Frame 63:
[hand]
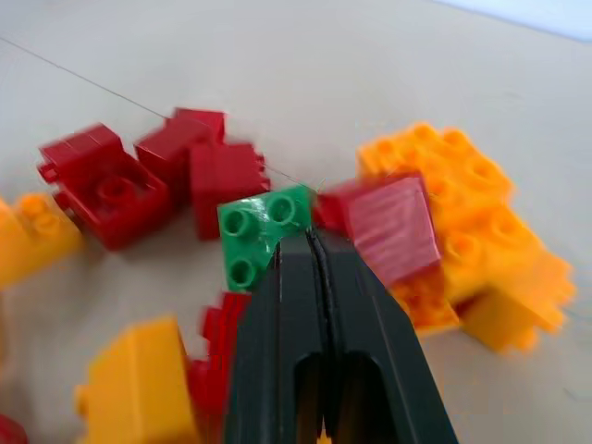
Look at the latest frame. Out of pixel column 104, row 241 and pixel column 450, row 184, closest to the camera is pixel column 450, row 184.
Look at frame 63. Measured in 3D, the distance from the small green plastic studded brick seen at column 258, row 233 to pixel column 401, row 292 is five centimetres.
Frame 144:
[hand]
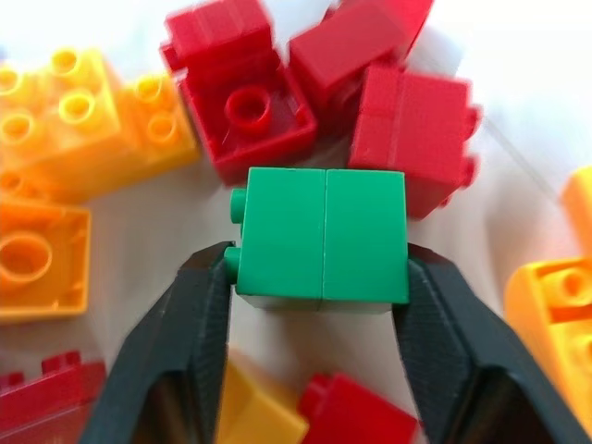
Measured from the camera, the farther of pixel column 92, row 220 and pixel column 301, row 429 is pixel column 92, row 220.
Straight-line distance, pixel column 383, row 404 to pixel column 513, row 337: four centimetres.
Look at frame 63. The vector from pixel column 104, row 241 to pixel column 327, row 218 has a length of eleven centimetres.
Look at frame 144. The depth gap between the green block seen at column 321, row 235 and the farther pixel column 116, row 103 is two centimetres.
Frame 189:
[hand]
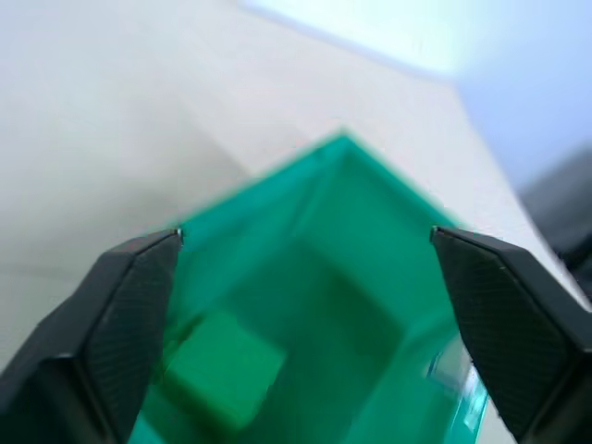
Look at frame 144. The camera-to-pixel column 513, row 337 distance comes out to six centimetres.
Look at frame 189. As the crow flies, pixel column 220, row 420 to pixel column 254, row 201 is ten centimetres.
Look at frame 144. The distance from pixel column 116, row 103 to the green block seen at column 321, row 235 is seven centimetres.
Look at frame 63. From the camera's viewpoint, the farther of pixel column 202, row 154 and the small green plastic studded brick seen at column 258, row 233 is pixel column 202, row 154.
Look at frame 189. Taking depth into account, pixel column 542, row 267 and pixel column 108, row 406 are eight centimetres apart.
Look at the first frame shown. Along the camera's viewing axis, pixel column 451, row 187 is twelve centimetres out.
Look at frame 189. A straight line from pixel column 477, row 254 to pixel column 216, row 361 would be twelve centimetres long.
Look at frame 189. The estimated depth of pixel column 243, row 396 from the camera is sixteen centimetres.
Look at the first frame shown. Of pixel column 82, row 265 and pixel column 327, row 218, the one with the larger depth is pixel column 82, row 265.
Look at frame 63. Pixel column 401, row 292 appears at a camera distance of eleven centimetres.
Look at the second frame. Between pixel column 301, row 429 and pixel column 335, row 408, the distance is one centimetre.
